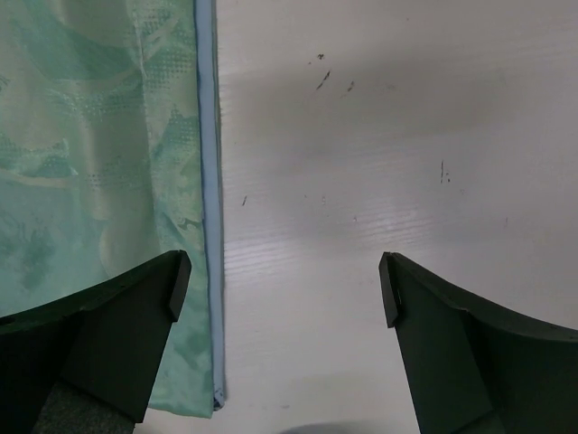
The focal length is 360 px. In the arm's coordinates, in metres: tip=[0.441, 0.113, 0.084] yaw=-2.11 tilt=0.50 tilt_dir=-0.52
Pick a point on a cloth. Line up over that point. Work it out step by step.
Cloth: at (101, 189)
Where the gripper would land: (289, 209)
Offset right in the picture ≈ -0.106 m
Offset up in the picture ≈ 0.014 m
Picture right, in the arm's axes = (cos(yaw), sin(yaw)) = (cos(-2.11), sin(-2.11)) = (-0.513, -0.858)
Picture up, in the arm's axes = (-sin(yaw), cos(yaw)) = (0.858, -0.513)
Move = offset right × picture right + offset up × picture up = -0.106 × (-0.513, -0.858) + 0.014 × (0.858, -0.513) = (0.066, 0.084) m
Target = tip + move = (0.441, 0.113) + (0.066, 0.084) = (0.507, 0.197) m
Distance to move = √(0.066² + 0.084²) = 0.107 m
Already lined up (within 0.02 m)? 0.107 ≥ 0.02, so no
